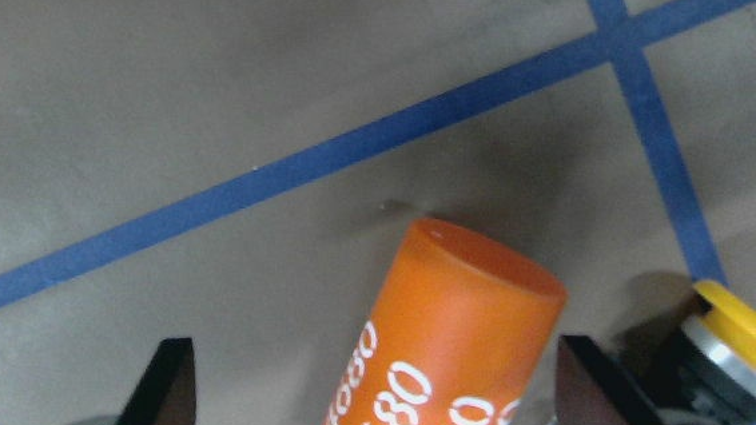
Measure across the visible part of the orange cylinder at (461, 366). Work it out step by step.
Physical size ~ 4.3 cm
Endpoints: (367, 324), (521, 394)
Size in pixels = sqrt((521 - 367)**2 + (394 - 324)**2) = 169 px
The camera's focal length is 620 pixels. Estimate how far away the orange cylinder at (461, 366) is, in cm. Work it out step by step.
Depth = focal length * physical size / size in pixels = 620 * 4.3 / 169 = 15.8 cm
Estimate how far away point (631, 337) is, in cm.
19.5
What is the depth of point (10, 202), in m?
0.196
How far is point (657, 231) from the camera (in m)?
0.191
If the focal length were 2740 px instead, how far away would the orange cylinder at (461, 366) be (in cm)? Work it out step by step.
Depth = focal length * physical size / size in pixels = 2740 * 4.3 / 169 = 69.7 cm
